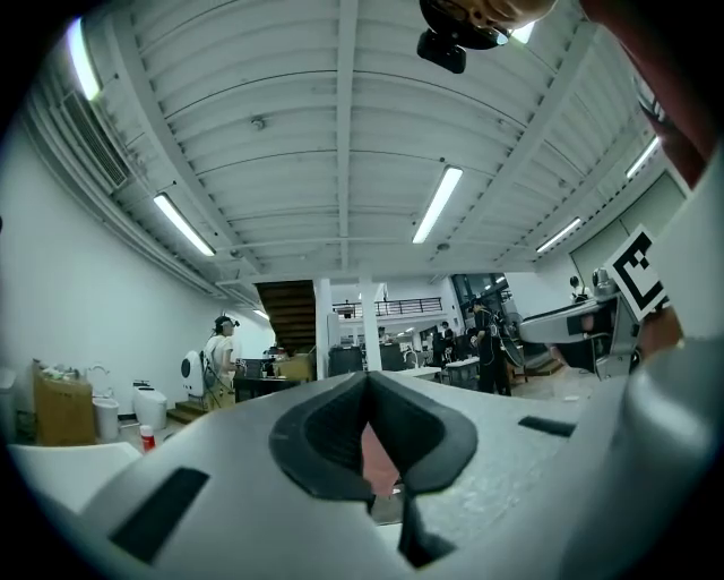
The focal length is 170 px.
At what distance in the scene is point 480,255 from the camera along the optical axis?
349.0 centimetres

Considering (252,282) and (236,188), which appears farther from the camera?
(252,282)

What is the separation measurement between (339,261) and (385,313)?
2.75m

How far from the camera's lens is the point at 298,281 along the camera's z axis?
3.67m

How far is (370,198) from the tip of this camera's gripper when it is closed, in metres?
2.22

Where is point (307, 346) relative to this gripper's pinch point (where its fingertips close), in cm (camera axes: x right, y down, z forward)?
(-162.3, 165.8, 442.8)

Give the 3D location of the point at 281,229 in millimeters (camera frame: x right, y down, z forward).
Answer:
(-1233, -832, 2322)

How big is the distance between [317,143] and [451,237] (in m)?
2.54

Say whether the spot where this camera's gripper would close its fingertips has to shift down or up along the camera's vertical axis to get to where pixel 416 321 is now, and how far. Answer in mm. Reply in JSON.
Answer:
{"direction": "down", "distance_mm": 1083}

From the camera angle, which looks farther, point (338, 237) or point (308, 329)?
point (308, 329)

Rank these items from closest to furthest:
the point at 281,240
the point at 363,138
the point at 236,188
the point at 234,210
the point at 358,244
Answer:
the point at 363,138, the point at 236,188, the point at 234,210, the point at 281,240, the point at 358,244

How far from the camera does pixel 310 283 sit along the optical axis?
3.69 m

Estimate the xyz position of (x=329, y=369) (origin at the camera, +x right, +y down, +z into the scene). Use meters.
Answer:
(-0.644, 1.571, 2.956)

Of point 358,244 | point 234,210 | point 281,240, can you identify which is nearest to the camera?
point 234,210

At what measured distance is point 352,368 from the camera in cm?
279.7

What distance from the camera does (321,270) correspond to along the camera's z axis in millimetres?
3175

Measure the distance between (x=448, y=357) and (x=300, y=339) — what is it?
3.87 meters

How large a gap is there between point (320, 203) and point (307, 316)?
2977 mm

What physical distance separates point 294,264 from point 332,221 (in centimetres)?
133.5

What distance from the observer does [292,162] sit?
144.6 cm

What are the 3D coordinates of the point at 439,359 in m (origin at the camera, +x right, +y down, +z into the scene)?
(1.714, 1.696, 3.543)

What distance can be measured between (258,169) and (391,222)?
185.7cm

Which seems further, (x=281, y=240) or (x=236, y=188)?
(x=281, y=240)

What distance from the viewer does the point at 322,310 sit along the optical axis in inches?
138.87

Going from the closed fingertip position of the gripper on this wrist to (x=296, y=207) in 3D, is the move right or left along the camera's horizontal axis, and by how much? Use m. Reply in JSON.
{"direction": "left", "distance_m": 0.876}

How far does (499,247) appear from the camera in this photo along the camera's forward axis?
3.21 metres

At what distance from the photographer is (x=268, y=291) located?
3.59 meters
